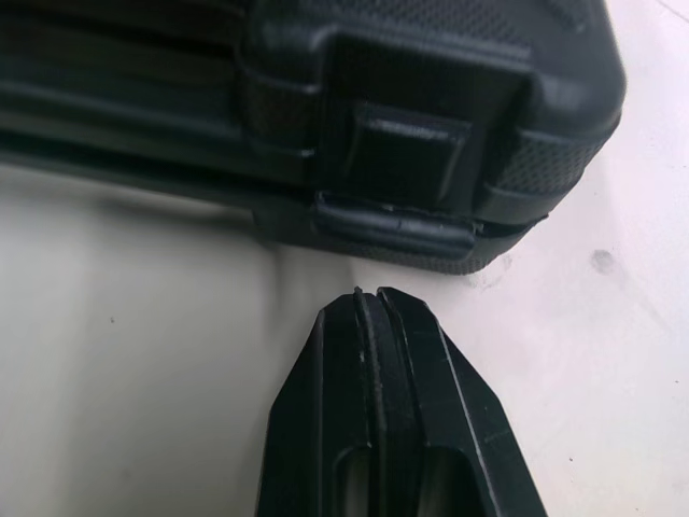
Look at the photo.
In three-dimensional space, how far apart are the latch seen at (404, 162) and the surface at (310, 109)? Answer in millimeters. 17 mm
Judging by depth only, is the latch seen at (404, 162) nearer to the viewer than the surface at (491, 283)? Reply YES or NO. YES
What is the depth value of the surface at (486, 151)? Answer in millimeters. 64 mm
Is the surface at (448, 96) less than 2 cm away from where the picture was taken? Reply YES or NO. NO
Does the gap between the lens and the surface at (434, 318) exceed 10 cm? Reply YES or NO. NO
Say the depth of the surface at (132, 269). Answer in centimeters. 9.2 cm
